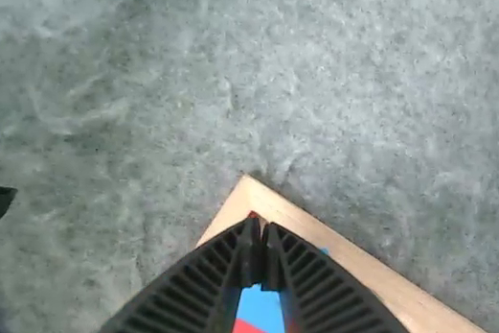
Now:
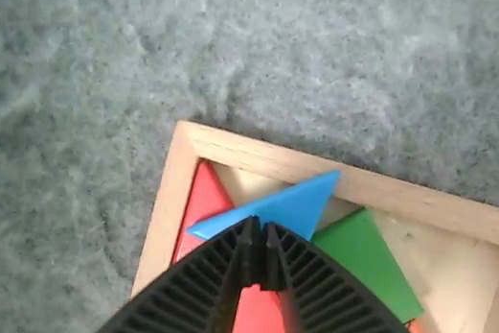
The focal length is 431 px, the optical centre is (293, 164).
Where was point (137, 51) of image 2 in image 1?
[225, 104]
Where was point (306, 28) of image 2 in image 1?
[367, 134]
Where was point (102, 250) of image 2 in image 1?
[135, 259]
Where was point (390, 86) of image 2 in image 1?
[416, 202]
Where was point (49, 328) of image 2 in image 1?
[61, 312]
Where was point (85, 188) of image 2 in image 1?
[138, 201]
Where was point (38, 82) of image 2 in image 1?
[129, 99]
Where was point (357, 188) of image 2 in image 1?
[369, 275]
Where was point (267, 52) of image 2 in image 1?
[330, 142]
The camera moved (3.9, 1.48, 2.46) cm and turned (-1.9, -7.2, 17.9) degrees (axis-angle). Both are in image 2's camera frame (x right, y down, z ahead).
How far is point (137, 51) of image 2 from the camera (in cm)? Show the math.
Match in image 1: (225, 104)
Lens distortion: small
With the camera's turn undone = (225, 104) rotated by (1.9, 7.2, -17.9) degrees = (262, 106)
Disparity in x = 262 − 137 = 125 px
Pixels from centre = 262 − 293 = -31 px
Depth = (focal length × move right − pixels from centre × move ahead) / disparity = (431 × 3.9 − (-31) × 2.46) / 125 = (1680.9 − (-76.26)) / 125 = 1757.16 / 125 = 14.1 cm
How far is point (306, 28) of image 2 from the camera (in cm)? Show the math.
Match in image 1: (367, 134)
Lens distortion: small
With the camera's turn undone = (367, 134) rotated by (1.9, 7.2, -17.9) degrees = (408, 88)
Disparity in x = 408 − 306 = 102 px
Pixels from centre = 408 − 293 = 115 px
Depth = (focal length × move right − pixels from centre × move ahead) / disparity = (431 × 3.9 − 115 × 2.46) / 102 = (1680.9 − 282.9) / 102 = 1398 / 102 = 13.7 cm
